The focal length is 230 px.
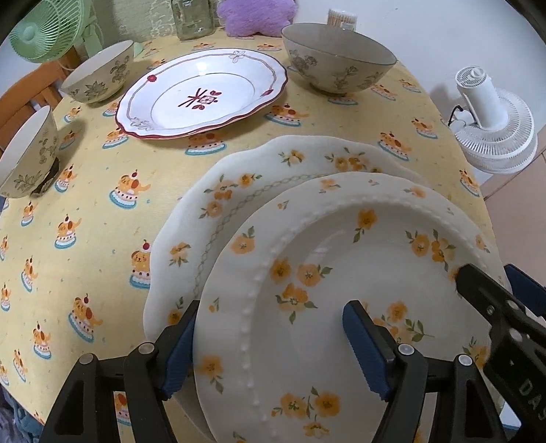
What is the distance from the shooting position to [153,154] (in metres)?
0.185

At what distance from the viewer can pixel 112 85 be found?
0.679 ft

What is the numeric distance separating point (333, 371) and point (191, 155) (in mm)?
194

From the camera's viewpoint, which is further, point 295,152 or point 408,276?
point 295,152

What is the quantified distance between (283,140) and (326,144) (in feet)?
0.100

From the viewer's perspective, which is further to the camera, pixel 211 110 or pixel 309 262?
pixel 211 110

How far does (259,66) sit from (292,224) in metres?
0.206

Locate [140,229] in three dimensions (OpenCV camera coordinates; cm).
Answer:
(-10.2, 0.4, 15.4)

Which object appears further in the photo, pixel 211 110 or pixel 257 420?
pixel 211 110

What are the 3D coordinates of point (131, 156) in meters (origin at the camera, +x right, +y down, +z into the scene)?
(-0.138, -0.067, 0.185)

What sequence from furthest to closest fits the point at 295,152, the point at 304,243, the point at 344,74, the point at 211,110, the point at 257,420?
the point at 211,110, the point at 344,74, the point at 295,152, the point at 304,243, the point at 257,420

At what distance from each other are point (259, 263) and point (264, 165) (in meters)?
0.070

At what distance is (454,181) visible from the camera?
0.630 feet

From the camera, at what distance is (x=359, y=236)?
0.125 m

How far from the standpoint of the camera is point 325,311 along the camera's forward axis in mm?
116

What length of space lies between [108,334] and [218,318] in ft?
0.364

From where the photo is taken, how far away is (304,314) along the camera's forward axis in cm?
11.2

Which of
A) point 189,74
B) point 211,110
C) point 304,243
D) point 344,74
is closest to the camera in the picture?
point 304,243

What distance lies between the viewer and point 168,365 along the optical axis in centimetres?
6.2

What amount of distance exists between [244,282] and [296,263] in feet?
0.099

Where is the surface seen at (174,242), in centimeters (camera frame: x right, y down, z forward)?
(-5.5, 1.1, 11.7)

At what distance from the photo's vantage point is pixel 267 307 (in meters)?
0.101

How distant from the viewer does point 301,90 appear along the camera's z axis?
9.12 inches
